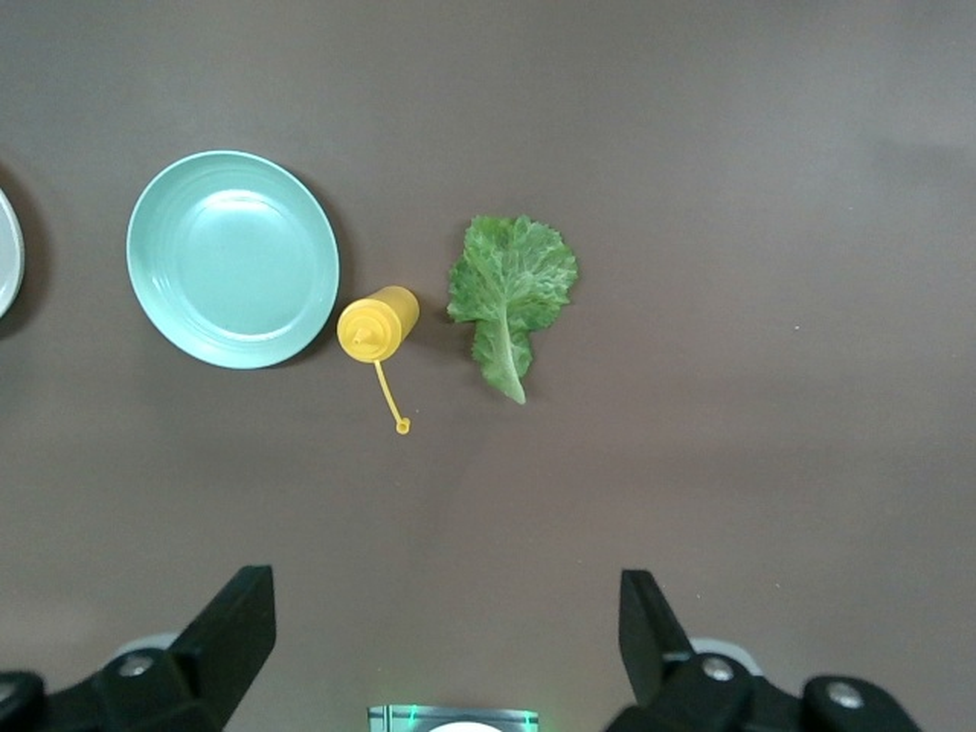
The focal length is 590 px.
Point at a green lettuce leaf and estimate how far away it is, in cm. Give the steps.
Location: (513, 275)
Endpoints: (476, 360), (537, 222)
Size in the image = √((537 − 476)² + (360 − 222)²) = 151 px
Actual size ≈ 14.1 cm
Depth = focal length × actual size ÷ size in the image = 590 × 14.1 ÷ 151 = 55.1 cm
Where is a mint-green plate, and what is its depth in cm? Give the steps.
Location: (232, 252)
Endpoints: (135, 210), (331, 308)
Size in the image = √((331 − 135)² + (308 − 210)²) = 219 px
Actual size ≈ 19.7 cm
Depth = focal length × actual size ÷ size in the image = 590 × 19.7 ÷ 219 = 53.1 cm
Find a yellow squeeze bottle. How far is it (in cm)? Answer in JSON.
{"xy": [377, 321], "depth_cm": 42.4}
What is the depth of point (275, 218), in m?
0.551
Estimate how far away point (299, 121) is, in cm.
53.6
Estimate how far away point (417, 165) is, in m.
0.542
